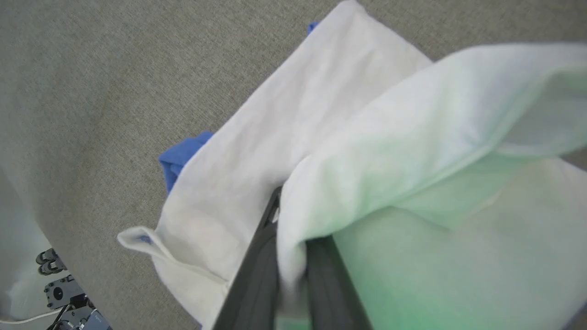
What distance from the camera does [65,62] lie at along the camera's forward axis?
16.5 centimetres

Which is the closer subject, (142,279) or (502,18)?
(502,18)

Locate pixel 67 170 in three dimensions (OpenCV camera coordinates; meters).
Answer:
(-0.168, 0.005, 0.162)

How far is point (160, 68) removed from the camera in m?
0.148

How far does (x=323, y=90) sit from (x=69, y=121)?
0.187 m

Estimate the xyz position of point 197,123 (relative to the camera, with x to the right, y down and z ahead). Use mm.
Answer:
(-59, -25, 141)

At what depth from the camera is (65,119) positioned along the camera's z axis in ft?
0.530

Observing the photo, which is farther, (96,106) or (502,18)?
(96,106)

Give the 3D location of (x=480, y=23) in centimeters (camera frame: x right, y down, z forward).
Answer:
(10.6, -8.0, 12.1)

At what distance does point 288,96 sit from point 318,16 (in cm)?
6.1

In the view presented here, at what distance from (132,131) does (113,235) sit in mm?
74

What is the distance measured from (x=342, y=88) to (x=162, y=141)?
117mm

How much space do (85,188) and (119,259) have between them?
0.057 meters

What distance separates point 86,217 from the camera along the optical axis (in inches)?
6.21

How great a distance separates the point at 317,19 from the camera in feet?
0.449

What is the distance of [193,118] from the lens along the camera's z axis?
14.2cm

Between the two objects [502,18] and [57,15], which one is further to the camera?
[57,15]

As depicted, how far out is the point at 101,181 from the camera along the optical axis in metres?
0.155

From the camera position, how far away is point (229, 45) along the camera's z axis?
141 mm

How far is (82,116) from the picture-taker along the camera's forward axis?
159 millimetres

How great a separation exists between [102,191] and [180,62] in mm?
106
